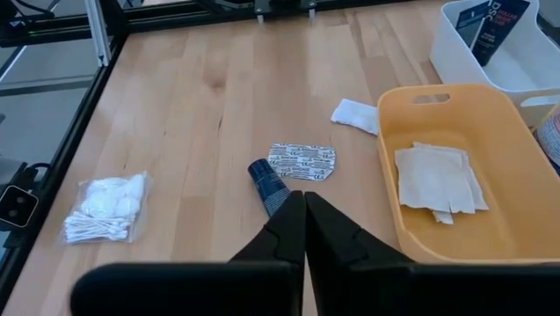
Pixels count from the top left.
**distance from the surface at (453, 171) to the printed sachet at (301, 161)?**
0.188 m.

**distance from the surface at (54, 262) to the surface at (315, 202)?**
0.396 m.

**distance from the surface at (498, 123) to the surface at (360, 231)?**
0.346 m.

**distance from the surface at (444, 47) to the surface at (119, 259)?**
0.530 m.

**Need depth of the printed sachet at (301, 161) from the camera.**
0.388 m.

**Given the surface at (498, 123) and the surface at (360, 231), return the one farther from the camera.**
The surface at (498, 123).

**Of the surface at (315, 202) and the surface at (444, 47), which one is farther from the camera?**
The surface at (444, 47).

